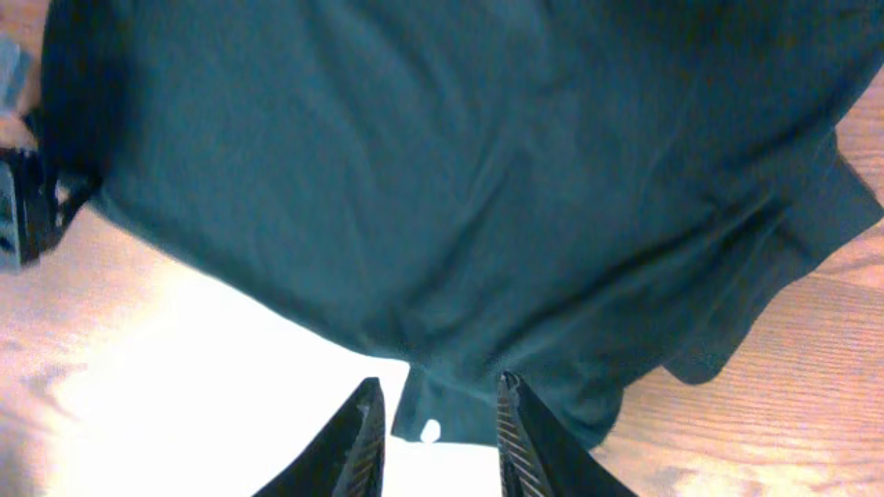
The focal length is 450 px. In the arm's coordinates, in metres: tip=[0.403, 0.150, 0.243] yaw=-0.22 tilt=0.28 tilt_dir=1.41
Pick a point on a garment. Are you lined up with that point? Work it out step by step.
Garment: at (522, 187)
Spot straight below the gripper: (445, 243)
Offset right in the picture ≈ 0.057 m
Offset up in the picture ≈ 0.042 m
Picture right, in the arm's axes = (cos(yaw), sin(yaw)) = (cos(-0.22), sin(-0.22)) = (0.976, -0.218)
Picture up, in the arm's axes = (-sin(yaw), cos(yaw)) = (0.218, 0.976)
Move = offset right × picture right + offset up × picture up = 0.057 × (0.976, -0.218) + 0.042 × (0.218, 0.976) = (0.065, 0.029) m
New position = tip + move = (0.403, 0.150) + (0.065, 0.029) = (0.468, 0.179) m
Length of the move = √(0.065² + 0.029²) = 0.071 m
Lined up (within 0.02 m)? 0.071 ≥ 0.02, so no
